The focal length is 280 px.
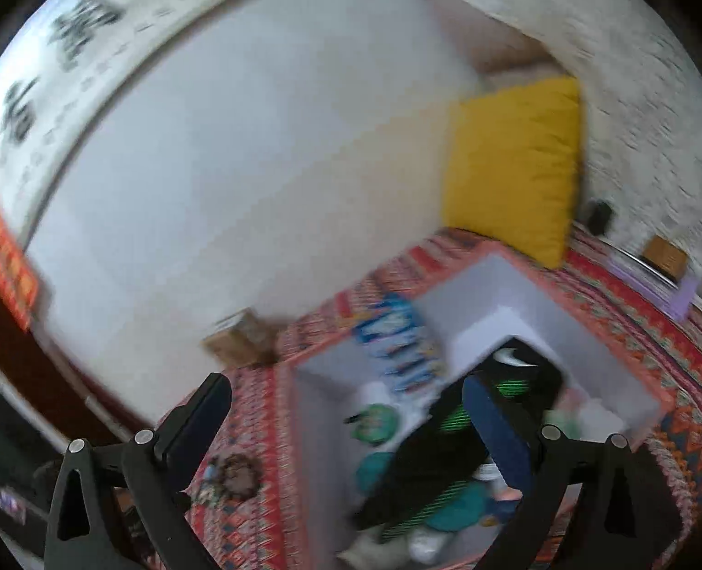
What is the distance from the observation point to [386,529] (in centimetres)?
22.2

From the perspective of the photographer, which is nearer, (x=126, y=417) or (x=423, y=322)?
(x=423, y=322)

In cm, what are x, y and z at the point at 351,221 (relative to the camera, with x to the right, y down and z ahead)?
(0.1, -15.2, 66.6)

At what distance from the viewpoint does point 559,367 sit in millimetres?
271

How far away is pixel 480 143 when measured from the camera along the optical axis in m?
0.51

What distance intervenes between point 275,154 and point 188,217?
0.25m

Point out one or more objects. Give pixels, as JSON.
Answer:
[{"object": "orange container", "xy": [646, 388]}]

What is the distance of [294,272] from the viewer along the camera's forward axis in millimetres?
697

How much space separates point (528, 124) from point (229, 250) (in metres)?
0.71

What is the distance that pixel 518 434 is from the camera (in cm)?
6.3

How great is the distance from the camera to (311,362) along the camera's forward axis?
0.40 metres

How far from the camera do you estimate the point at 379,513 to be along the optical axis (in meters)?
0.23

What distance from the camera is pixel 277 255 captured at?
669mm

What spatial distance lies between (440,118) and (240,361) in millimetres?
798

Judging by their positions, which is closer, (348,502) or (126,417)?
(348,502)

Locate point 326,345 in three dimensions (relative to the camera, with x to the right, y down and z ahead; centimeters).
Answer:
(-3.5, 8.7, 39.9)

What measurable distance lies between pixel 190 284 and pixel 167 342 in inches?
9.07

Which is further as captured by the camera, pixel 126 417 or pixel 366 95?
pixel 126 417
